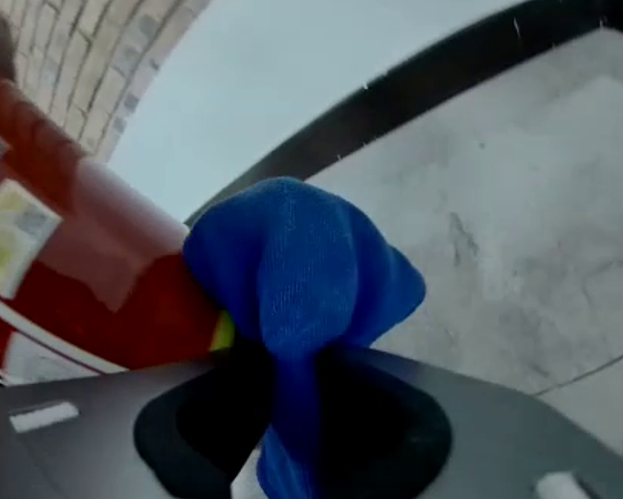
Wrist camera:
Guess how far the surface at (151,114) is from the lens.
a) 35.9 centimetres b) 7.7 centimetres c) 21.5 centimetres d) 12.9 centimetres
a
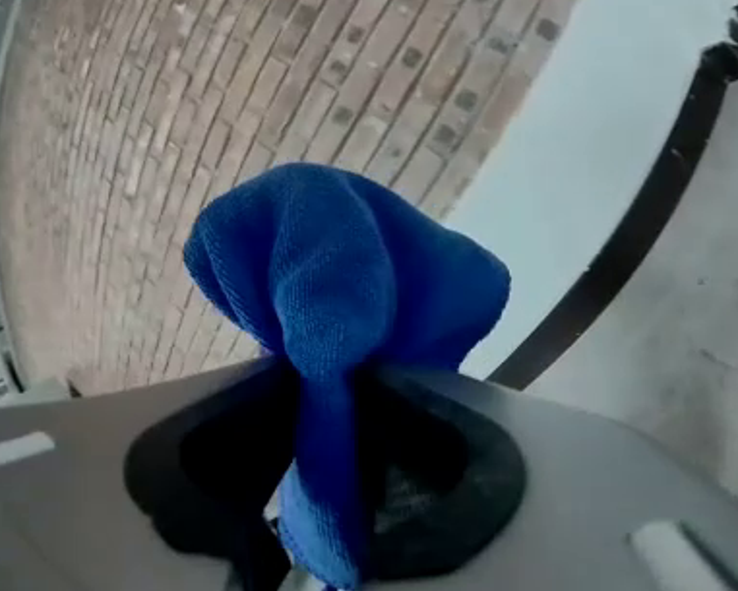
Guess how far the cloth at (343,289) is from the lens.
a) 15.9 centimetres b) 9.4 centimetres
b
